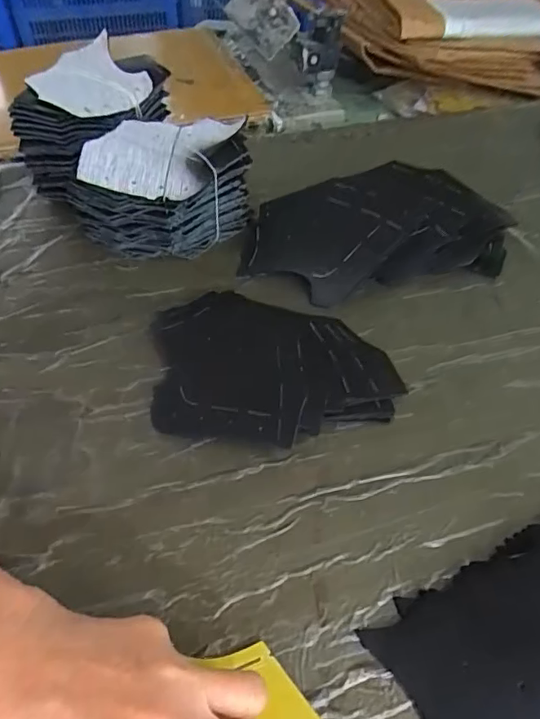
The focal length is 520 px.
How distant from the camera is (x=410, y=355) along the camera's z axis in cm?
42.2

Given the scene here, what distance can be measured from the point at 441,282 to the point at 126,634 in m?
0.389

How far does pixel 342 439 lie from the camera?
36.8cm

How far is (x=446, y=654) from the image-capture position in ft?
0.910

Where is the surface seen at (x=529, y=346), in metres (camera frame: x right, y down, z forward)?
(0.217, -0.011, 0.436)

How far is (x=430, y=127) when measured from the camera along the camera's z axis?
646 mm

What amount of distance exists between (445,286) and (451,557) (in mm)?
251

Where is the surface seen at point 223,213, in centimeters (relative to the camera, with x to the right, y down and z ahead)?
(-4.3, -13.4, 48.0)

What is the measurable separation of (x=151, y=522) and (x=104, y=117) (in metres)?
0.351

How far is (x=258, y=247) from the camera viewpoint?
0.474 m

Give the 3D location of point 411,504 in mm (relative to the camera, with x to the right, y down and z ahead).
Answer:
(93, 95, 341)

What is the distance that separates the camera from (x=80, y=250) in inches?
18.82

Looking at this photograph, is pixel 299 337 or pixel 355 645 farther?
pixel 299 337

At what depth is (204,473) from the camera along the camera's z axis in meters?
0.346

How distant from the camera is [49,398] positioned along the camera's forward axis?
0.375m

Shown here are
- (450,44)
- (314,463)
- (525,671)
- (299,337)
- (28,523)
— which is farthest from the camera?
(450,44)

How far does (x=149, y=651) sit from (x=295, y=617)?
0.106m

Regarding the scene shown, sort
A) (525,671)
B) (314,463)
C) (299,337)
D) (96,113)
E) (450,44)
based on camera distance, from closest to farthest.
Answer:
(525,671)
(314,463)
(299,337)
(96,113)
(450,44)

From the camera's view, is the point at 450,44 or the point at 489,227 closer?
the point at 489,227

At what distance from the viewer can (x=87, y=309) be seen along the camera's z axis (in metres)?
0.435

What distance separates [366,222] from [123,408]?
0.848 ft

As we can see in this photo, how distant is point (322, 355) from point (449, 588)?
17.5 cm

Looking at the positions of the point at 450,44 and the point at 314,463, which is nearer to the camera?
the point at 314,463
